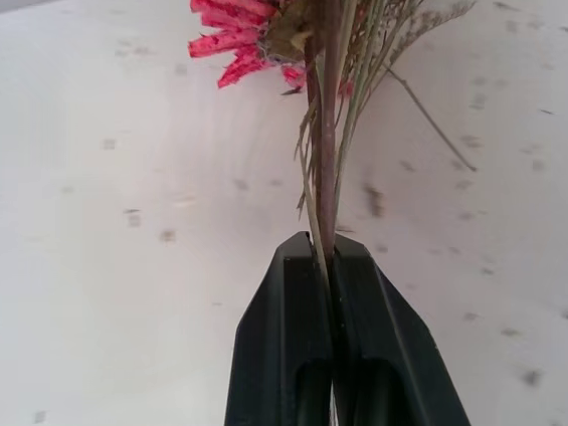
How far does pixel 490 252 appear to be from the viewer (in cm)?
13.6

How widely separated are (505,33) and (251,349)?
150mm

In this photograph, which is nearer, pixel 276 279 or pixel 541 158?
pixel 276 279

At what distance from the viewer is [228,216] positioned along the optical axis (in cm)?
14.8

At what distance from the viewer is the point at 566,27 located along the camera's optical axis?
14.6cm

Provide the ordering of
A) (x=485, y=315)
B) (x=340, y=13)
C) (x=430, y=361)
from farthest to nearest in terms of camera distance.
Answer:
(x=485, y=315), (x=340, y=13), (x=430, y=361)

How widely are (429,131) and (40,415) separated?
0.18m

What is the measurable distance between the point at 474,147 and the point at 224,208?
93 mm

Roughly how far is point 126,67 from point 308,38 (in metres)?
0.10

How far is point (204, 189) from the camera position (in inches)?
5.95

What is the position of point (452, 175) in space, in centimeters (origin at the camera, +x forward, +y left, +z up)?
(14.2, -6.0, 1.3)

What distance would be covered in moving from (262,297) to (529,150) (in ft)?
0.39

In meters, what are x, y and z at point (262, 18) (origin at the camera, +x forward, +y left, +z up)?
(0.108, 0.006, 0.053)

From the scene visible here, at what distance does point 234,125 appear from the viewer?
0.505ft

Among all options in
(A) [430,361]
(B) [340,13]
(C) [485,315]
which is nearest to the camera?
(A) [430,361]

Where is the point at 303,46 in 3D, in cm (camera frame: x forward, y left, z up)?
(10.2, -0.5, 4.3)

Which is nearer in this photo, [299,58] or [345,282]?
[345,282]

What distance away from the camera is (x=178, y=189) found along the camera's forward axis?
15.2cm

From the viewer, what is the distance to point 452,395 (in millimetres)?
61

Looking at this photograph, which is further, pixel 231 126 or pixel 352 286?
pixel 231 126

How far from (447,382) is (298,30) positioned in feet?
0.28

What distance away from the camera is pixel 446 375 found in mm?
63

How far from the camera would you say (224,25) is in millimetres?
115
